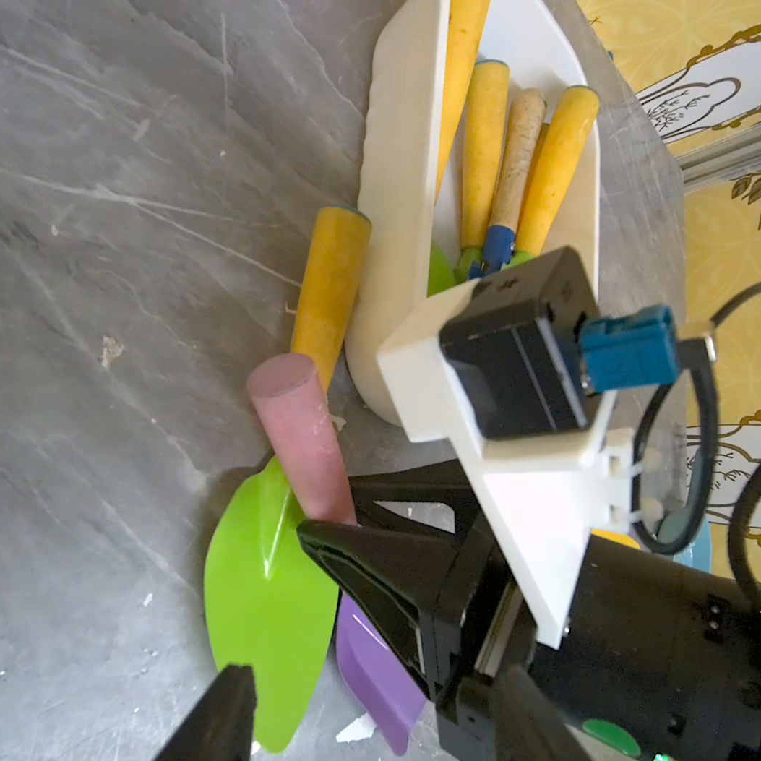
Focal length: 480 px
Question: How far is the green blade located at <267, 594> from the end effector fingertips?
A: 22.3 cm B: 12.5 cm C: 7.0 cm
Answer: B

Question: Operator question: is the purple shovel located at <285, 389> to the gripper's left in this view?
A: Yes B: No
Answer: A

Question: The yellow handle located at <343, 227> within 25 cm of the fingers' ends?
A: Yes B: No
Answer: A

Question: Using the camera on my hand, how far up or down is the purple shovel located at <285, 389> from where I point?
Answer: 1.7 cm up

Question: With 5.4 cm more along my pointing direction, would I still be short of the purple shovel located at <285, 389>?
A: Yes B: No
Answer: A

